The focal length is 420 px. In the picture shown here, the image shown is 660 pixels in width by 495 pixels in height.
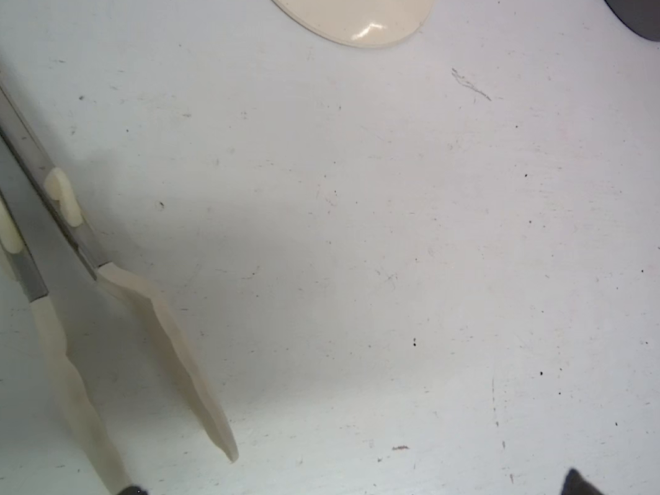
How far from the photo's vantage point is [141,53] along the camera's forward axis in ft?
0.74

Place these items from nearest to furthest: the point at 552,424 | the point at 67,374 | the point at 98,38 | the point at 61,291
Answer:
the point at 67,374
the point at 61,291
the point at 98,38
the point at 552,424

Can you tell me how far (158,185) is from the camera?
21.2cm

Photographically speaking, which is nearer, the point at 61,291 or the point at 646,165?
the point at 61,291

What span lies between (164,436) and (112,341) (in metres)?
0.05

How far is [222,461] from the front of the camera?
193mm

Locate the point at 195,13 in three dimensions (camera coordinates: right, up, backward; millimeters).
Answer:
(-72, 119, -240)

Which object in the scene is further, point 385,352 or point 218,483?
point 385,352

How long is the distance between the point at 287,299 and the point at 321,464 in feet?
0.26

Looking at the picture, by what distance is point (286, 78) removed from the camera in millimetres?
249

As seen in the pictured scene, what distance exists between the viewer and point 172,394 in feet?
0.63

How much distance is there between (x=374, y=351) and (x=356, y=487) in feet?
0.21

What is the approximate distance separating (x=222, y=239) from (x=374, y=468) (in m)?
0.14

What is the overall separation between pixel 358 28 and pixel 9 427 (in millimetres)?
263

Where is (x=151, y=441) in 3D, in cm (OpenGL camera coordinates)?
(-7.8, -8.1, -18.6)

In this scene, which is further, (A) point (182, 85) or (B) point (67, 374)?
(A) point (182, 85)

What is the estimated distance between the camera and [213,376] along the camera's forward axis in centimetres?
20.0

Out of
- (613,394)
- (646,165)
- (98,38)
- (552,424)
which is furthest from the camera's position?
(646,165)

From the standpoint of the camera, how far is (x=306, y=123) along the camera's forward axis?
0.808ft

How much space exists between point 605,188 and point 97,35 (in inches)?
13.88

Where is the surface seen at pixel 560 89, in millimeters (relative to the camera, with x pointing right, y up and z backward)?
(184, 117, -326)

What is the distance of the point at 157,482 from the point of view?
18.3 cm

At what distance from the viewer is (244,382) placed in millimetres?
203
